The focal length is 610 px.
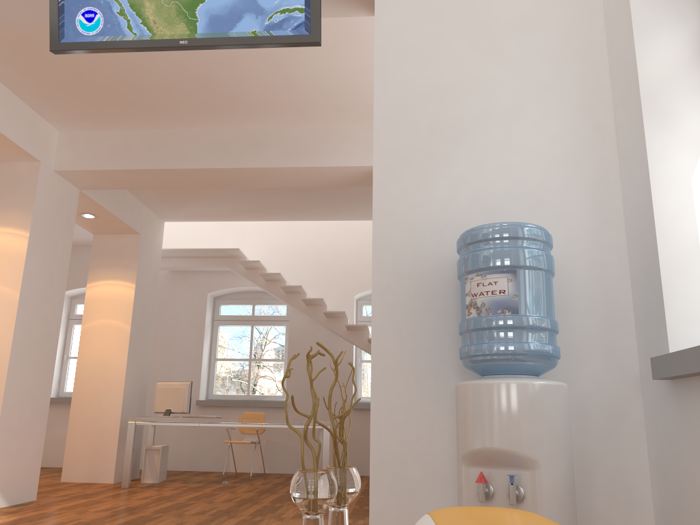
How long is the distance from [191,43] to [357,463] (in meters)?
6.91

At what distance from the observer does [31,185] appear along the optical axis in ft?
18.0

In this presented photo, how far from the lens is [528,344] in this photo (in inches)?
85.0

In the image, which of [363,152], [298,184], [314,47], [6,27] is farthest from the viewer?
[298,184]

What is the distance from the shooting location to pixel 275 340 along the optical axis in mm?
11298

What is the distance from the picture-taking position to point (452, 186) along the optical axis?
2.80m

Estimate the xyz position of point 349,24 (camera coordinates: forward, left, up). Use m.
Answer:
(4.18, 0.00, 1.64)

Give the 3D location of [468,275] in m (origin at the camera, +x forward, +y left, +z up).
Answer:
(2.34, -0.46, -0.05)

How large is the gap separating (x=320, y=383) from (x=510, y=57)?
6732 mm

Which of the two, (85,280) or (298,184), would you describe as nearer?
(298,184)

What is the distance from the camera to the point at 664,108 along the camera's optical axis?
2.49 metres

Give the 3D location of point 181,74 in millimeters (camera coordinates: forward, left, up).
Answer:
(4832, 1343, 1496)

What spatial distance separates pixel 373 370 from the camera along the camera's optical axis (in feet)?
8.58

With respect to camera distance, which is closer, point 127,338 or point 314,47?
point 314,47

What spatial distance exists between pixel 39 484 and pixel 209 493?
2.09m

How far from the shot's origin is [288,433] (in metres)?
8.81

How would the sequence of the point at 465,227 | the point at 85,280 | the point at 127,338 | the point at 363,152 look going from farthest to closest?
the point at 85,280, the point at 127,338, the point at 363,152, the point at 465,227

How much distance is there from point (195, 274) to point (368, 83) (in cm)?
555

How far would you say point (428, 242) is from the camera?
9.00ft

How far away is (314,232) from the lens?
31.4 ft

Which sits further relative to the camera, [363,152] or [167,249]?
[167,249]

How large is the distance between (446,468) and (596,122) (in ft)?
5.60

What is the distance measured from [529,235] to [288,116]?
11.9 feet
